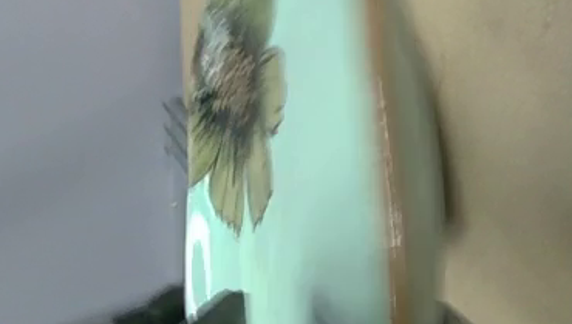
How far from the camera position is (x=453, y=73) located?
0.342m

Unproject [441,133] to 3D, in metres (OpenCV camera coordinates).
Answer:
(0.086, -0.016, 0.363)

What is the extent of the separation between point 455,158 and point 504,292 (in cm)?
7.5

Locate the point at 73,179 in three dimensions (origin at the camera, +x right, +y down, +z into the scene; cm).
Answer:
(-23.4, 1.9, 76.5)

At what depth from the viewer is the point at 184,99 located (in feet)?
2.538

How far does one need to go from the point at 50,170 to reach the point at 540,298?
568 mm

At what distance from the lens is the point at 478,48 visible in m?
0.322

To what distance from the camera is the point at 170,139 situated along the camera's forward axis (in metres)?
0.793

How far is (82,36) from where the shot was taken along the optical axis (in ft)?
2.232

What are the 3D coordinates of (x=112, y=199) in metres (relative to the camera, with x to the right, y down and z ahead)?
(-0.201, 0.043, 0.801)

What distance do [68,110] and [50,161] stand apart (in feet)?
0.205

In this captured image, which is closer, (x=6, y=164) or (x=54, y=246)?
(x=6, y=164)

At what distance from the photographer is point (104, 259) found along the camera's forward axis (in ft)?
2.762

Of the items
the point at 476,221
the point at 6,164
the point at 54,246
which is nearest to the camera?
the point at 476,221

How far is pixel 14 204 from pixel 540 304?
592 millimetres

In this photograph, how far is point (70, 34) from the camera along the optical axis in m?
0.675

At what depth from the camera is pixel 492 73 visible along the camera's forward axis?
12.49 inches

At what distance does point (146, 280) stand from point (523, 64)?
68.2 centimetres

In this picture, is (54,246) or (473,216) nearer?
(473,216)

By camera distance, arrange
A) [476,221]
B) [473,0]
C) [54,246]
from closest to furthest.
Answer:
[473,0] < [476,221] < [54,246]

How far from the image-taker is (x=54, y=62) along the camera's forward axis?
2.242 ft
